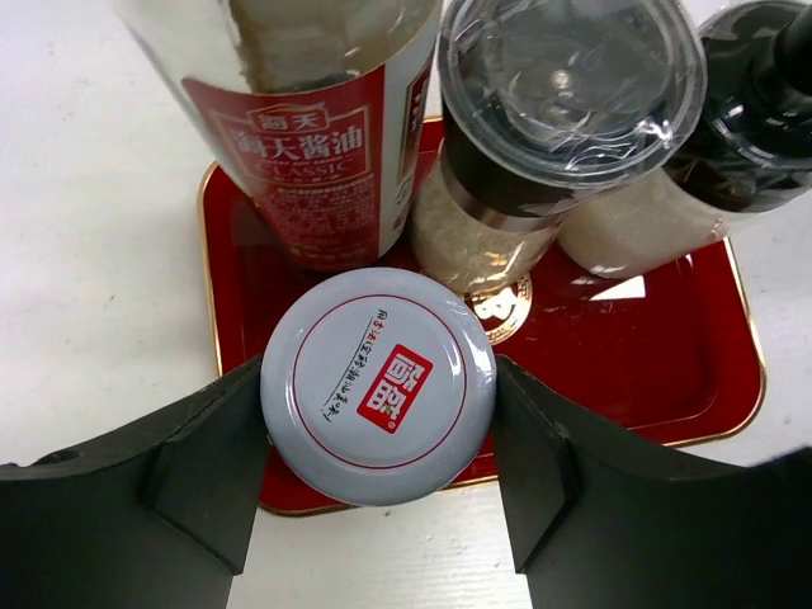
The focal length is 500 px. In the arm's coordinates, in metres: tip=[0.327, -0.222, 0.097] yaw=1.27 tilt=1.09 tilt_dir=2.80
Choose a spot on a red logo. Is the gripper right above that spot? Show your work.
Red logo: pixel (390, 396)
Going straight down, the gripper lands at: (381, 366)
Error right in the image: about 0.001 m
Error up in the image: about -0.010 m
Image right, in the arm's axes = (cos(yaw), sin(yaw)) = (cos(1.27), sin(1.27)) = (0.296, 0.955)
Image up, in the arm's axes = (-sin(yaw), cos(yaw)) = (-0.955, 0.296)
Move = error right * image right + error up * image up = 0.001 * (0.296, 0.955) + (-0.010) * (-0.955, 0.296) = (0.010, -0.002) m
Goal = tip + move = (0.327, -0.222) + (0.010, -0.002) = (0.337, -0.224) m
Distance to move = sqrt(0.010^2 + (-0.002)^2) = 0.010 m
Lined up (within 0.02 m)? 0.010 < 0.02, so yes
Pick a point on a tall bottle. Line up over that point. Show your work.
Tall bottle: pixel (302, 91)
Going straight down, the gripper lands at: (381, 366)
Error right in the image: about -0.017 m
Error up in the image: about 0.041 m
Image right, in the arm's axes = (cos(yaw), sin(yaw)) = (cos(1.27), sin(1.27)) = (0.296, 0.955)
Image up, in the arm's axes = (-sin(yaw), cos(yaw)) = (-0.955, 0.296)
Move = error right * image right + error up * image up = -0.017 * (0.296, 0.955) + 0.041 * (-0.955, 0.296) = (-0.044, -0.004) m
Goal = tip + move = (0.327, -0.222) + (-0.044, -0.004) = (0.283, -0.226) m
Distance to move = sqrt((-0.044)^2 + (-0.004)^2) = 0.044 m
Lined up before the move (within 0.02 m)? 0.044 >= 0.02, so no
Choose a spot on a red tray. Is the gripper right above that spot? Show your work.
Red tray: pixel (655, 352)
Going straight down, the gripper lands at: (381, 366)
Error right in the image: about 0.135 m
Error up in the image: about 0.015 m
Image right, in the arm's axes = (cos(yaw), sin(yaw)) = (cos(1.27), sin(1.27)) = (0.296, 0.955)
Image up, in the arm's axes = (-sin(yaw), cos(yaw)) = (-0.955, 0.296)
Move = error right * image right + error up * image up = 0.135 * (0.296, 0.955) + 0.015 * (-0.955, 0.296) = (0.026, 0.133) m
Goal = tip + move = (0.327, -0.222) + (0.026, 0.133) = (0.353, -0.089) m
Distance to move = sqrt(0.026^2 + 0.133^2) = 0.136 m
Lined up (within 0.02 m)? 0.136 >= 0.02, so no
